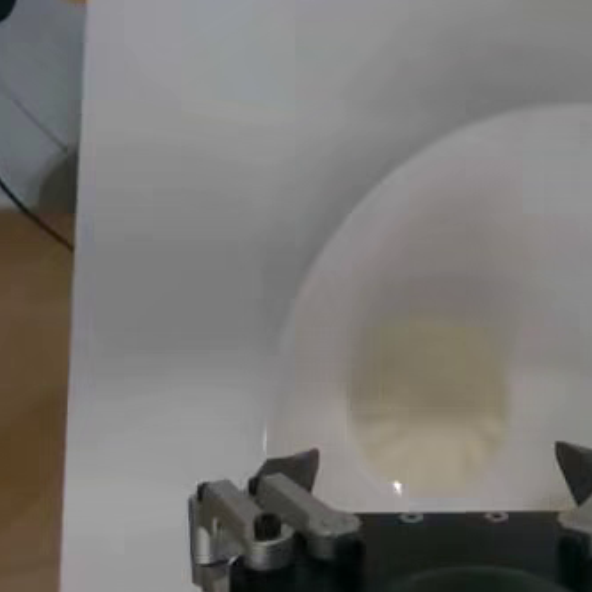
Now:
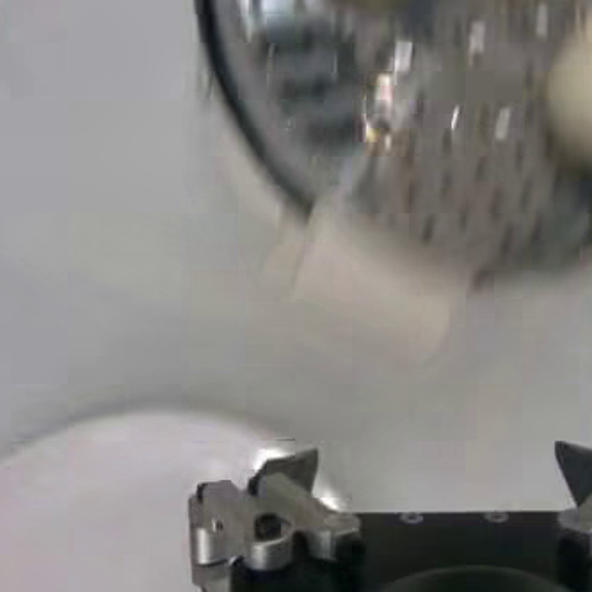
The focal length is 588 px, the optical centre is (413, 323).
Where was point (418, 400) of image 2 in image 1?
out of view
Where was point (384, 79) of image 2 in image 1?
out of view
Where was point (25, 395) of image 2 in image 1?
[338, 151]
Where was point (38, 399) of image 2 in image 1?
[354, 153]
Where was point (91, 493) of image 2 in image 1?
[460, 262]
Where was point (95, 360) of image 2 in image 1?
[406, 82]
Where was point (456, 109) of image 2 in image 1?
out of view
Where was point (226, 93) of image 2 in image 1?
out of view
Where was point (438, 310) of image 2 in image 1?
out of view
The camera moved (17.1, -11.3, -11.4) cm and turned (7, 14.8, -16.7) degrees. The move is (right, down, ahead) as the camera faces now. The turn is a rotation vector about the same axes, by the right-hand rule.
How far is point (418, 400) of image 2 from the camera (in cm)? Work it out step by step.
Same point in image 1: out of view, so can't triangulate
Depth ≈ 49.9 cm
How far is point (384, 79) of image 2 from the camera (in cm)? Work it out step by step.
Same point in image 1: out of view, so can't triangulate
Depth ≈ 32.3 cm
